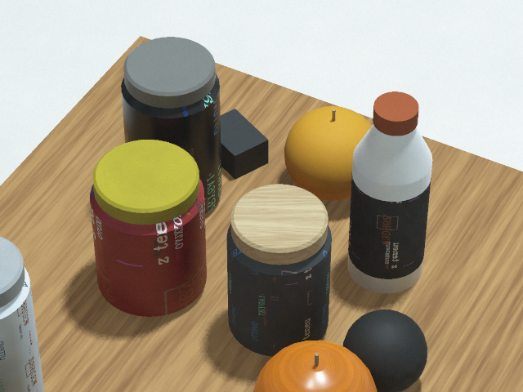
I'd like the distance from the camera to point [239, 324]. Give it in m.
1.23 metres
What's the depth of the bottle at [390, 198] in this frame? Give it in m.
1.22 metres
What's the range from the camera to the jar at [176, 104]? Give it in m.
1.25 metres
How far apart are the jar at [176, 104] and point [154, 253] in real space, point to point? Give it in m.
0.11 metres
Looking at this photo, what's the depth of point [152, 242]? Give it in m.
1.21 metres
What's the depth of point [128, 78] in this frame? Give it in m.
1.26 metres
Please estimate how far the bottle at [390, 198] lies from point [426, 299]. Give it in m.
0.10 metres
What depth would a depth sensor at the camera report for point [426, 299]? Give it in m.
1.28 metres
